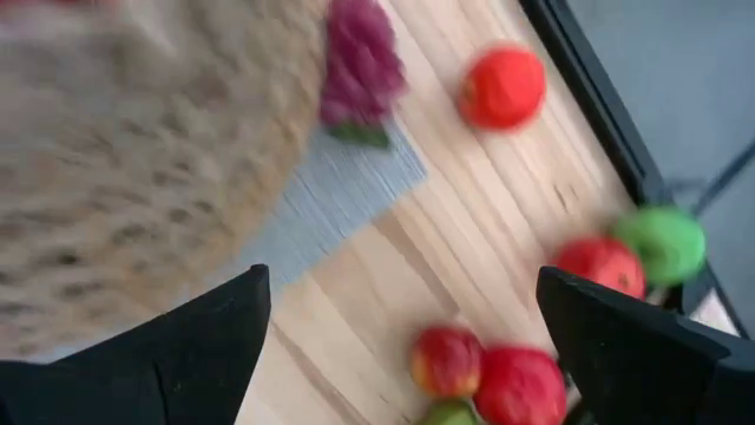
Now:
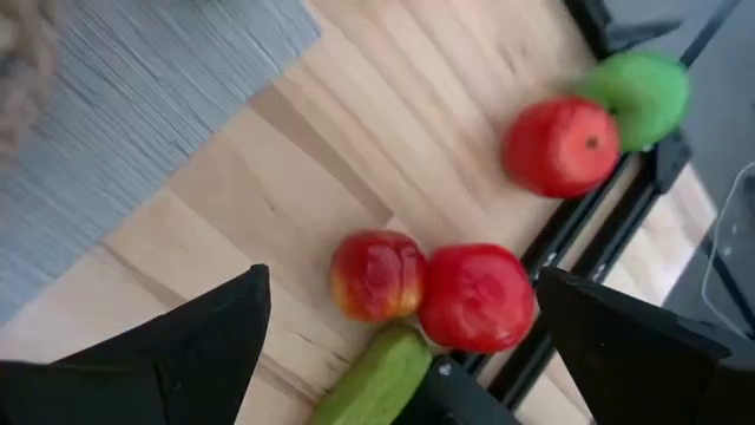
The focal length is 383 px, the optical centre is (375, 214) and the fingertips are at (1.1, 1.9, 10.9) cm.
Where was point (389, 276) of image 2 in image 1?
[458, 362]
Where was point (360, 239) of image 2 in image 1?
[438, 330]
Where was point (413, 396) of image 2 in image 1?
out of view
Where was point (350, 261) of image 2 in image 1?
[431, 346]
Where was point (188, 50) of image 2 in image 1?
[339, 184]
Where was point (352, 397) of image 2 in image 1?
out of view
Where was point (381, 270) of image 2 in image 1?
[453, 356]
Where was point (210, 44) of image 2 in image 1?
[354, 180]
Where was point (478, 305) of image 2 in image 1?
[523, 396]
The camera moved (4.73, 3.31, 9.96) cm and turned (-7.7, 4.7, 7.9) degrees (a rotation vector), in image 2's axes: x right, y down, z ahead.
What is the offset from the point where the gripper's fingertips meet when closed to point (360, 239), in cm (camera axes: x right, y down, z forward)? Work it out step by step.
Same point in image 1: (438, 330)
Lens distortion: small
Corrected for the turn = (438, 330) rotated by (7.7, -4.7, -7.9) degrees = (416, 268)
Disparity in x = 416 - 360 = 56 px
Pixels from centre = 416 - 375 = 41 px
Depth = (focal length × move right - pixels from centre × move ahead) / disparity = (383 × 4.73 - 41 × 9.96) / 56 = (1811.59 - 408.36) / 56 = 1403.23 / 56 = 25.1 cm
Right of the camera = (x - centre x) × depth / focal length = (360 - 375) × 25.1 / 383 = -1.0 cm
Down from the camera = (y - centre y) × depth / focal length = (239 - 214) × 25.1 / 383 = 1.6 cm
From the fingertips = (right, down, depth) - fingertips = (-1.0, 1.6, 25.1) - (1.1, 1.9, 10.9) = (-2.1, -0.3, 14.2) cm
If I closed now, would that point be between the fingertips? no
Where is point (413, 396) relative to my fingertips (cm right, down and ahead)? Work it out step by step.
Same point in image 1: out of view, so can't triangulate
Depth by eye ≈ 27.2 cm
Right of the camera = (x - centre x) × depth / focal length = (413 - 375) × 27.2 / 383 = 2.7 cm
Down from the camera = (y - centre y) × depth / focal length = (396 - 214) × 27.2 / 383 = 12.9 cm
From the fingertips = (right, down, depth) - fingertips = (2.7, 12.9, 27.2) - (1.1, 1.9, 10.9) = (1.6, 11.0, 16.3) cm
If I closed now, would that point be between the fingertips? no
